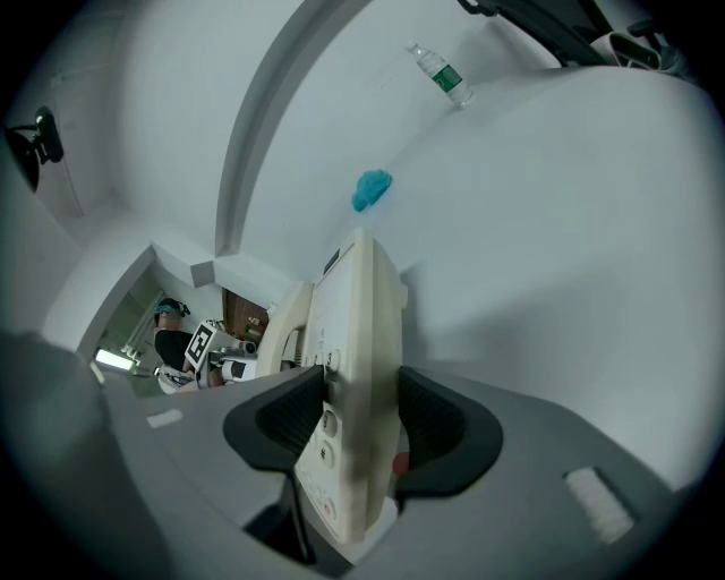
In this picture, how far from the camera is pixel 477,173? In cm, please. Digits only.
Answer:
17.4
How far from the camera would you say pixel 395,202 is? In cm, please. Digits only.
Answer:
36.0
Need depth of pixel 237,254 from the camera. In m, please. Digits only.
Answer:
1.364
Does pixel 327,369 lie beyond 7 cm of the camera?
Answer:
Yes.
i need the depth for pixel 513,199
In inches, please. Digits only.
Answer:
4.7
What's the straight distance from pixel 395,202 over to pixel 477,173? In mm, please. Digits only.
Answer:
205
